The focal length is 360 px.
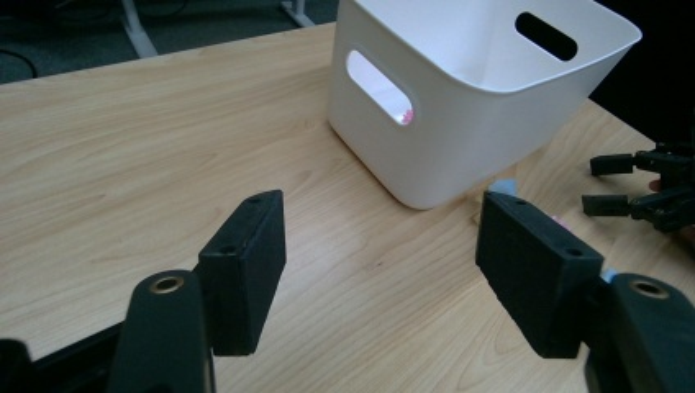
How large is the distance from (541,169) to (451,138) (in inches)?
8.78

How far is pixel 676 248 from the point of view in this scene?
0.379 m

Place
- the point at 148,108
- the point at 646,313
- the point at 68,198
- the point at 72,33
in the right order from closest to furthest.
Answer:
the point at 646,313 < the point at 68,198 < the point at 148,108 < the point at 72,33

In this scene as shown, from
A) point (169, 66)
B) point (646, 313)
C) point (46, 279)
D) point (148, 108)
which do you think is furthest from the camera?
point (169, 66)

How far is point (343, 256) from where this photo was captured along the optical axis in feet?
0.991

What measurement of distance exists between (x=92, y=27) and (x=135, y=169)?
157.1cm

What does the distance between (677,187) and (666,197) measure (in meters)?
0.022

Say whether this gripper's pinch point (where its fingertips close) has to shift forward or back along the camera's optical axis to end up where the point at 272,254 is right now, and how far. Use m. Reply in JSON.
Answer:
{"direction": "back", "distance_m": 0.023}

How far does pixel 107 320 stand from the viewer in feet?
0.785

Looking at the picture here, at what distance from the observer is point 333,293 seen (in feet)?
0.921

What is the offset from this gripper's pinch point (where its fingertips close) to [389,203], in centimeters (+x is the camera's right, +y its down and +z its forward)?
(3.1, -0.1, 23.2)

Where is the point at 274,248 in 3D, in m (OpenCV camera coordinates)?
(-0.019, 0.013, 0.093)

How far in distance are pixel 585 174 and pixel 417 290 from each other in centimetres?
28.6

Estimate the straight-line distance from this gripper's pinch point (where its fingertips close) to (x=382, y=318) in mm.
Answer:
185

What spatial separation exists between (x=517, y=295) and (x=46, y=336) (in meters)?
0.283

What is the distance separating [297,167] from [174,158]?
0.115m

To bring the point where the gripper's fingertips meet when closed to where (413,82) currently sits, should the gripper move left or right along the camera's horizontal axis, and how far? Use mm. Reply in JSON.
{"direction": "right", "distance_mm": 37}

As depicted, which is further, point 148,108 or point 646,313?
point 148,108

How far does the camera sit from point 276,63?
0.451 meters

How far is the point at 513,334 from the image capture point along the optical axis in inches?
11.25

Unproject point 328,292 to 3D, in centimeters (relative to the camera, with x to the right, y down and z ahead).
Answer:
(-1.5, 7.5, 28.1)

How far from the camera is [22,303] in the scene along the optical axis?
0.236 m

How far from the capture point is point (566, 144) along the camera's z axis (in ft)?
1.502

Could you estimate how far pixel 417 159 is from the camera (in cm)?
28.8

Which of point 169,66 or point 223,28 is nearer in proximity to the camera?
point 169,66

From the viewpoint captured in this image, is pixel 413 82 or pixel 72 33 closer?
pixel 413 82

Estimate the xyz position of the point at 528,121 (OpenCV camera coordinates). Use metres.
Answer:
(0.154, -0.064, 0.301)
